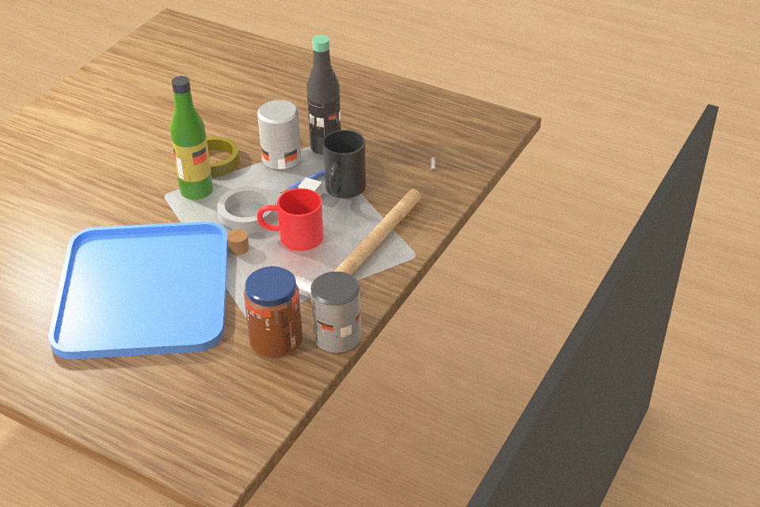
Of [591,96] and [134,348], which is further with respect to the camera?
[591,96]

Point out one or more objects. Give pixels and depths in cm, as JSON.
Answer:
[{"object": "bottle", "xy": [189, 144], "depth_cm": 189.4}]

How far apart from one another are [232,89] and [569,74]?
1.640m

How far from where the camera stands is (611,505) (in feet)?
7.567

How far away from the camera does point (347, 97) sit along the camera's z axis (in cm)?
222.3

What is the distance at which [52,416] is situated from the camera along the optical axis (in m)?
1.595

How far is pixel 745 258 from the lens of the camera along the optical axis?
2.892m

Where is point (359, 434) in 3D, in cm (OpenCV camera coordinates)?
(-4.5, 40.5, 245.5)

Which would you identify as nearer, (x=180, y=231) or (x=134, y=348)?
(x=134, y=348)

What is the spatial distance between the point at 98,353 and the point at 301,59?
0.908 meters

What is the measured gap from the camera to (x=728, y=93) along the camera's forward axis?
3489mm

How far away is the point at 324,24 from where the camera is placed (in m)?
3.836

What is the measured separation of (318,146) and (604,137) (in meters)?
1.486

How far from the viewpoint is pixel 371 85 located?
2254 millimetres

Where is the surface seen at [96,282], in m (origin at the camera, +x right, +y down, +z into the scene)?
(-0.465, 0.048, 1.805)

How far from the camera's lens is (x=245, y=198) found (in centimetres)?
196.4

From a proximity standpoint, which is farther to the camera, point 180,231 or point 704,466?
point 704,466

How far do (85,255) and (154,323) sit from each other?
218 mm
